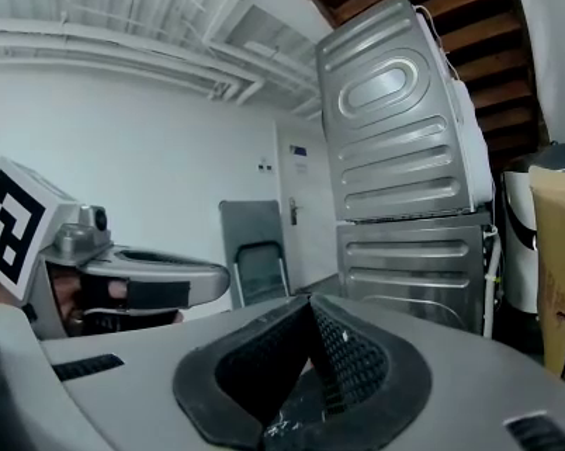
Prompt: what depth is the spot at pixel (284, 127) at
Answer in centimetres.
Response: Approximately 249.4 cm

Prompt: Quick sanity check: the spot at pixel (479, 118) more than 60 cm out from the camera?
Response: Yes

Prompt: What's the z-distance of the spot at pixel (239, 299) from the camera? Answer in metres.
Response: Approximately 1.856 m

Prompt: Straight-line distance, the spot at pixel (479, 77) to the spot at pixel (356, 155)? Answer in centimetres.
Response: Approximately 142.7 cm

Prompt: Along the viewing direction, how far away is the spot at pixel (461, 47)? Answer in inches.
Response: Approximately 31.7 in

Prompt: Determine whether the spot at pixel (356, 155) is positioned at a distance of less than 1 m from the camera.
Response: Yes

